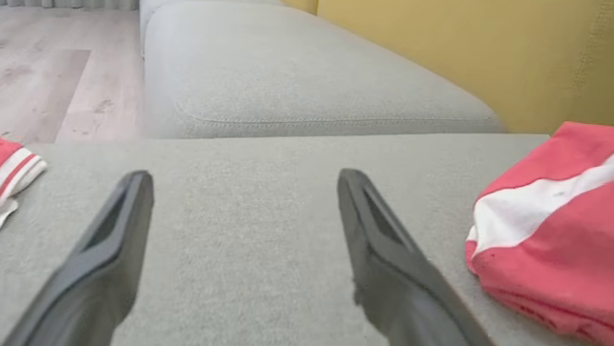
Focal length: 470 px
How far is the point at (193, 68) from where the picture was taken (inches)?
Estimated at 31.3 in.
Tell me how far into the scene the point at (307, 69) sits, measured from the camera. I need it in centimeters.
That's 79.9 cm.
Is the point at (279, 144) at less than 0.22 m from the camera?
no
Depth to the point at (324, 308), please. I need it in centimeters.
26.4 cm from the camera.
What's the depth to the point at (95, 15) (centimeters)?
Somewhere near 299.4 cm.
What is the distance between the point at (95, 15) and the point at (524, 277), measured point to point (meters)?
It comes to 3.345 m.
